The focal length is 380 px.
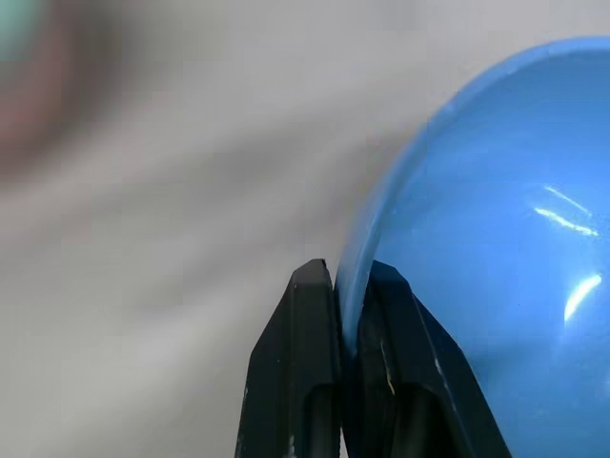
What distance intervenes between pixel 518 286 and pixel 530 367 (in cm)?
3.1

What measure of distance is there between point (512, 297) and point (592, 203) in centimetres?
4.3

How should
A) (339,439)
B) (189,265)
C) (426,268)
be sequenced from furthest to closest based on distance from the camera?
(189,265) > (426,268) > (339,439)

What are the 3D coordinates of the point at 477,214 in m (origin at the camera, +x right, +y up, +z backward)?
(0.059, 0.005, -0.125)

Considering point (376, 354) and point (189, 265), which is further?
point (189, 265)

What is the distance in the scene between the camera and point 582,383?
0.135m

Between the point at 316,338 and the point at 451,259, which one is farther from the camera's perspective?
the point at 451,259

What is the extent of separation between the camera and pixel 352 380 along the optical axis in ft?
0.220

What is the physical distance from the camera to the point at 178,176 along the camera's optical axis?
0.586 ft

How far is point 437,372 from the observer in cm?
6.0

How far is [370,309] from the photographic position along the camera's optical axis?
0.071 meters

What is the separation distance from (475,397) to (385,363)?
0.015m

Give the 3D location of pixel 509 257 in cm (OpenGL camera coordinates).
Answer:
(7.4, -1.0, -13.2)

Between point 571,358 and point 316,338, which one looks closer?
point 316,338

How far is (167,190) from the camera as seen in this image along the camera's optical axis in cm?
17.6

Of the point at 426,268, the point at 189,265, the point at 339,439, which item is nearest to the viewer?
the point at 339,439

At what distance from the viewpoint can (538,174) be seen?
12.8 centimetres

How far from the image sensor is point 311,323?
66mm

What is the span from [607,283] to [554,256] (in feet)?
0.076

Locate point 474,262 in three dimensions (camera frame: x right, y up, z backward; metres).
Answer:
(0.060, -0.012, -0.128)

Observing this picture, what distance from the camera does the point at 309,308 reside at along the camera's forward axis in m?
0.069

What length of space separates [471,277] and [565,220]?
42mm
